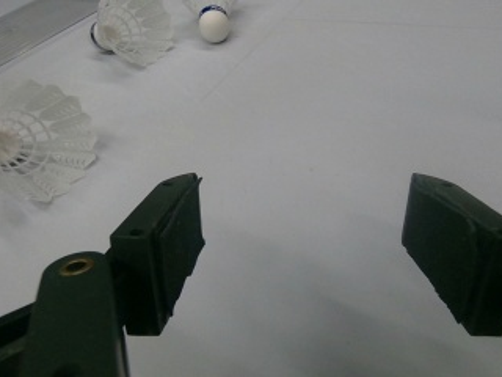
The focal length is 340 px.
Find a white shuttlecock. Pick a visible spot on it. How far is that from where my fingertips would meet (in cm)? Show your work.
Where the fingertips would meet: pixel (302, 208), depth: about 11.2 cm
White shuttlecock: pixel (30, 143), depth: about 18.1 cm
Forward = object depth - fingertip depth = 18.1 - 11.2 = 6.9 cm
Right of the fingertips: about -14.0 cm
Down from the fingertips: about -3.0 cm
Distance = sqrt(forward^2 + right^2 + down^2) = sqrt(6.9^2 + (-14.0)^2 + (-3.0)^2) = 15.9 cm
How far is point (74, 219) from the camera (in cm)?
17.6
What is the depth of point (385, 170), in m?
0.168
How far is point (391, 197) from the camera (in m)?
0.157
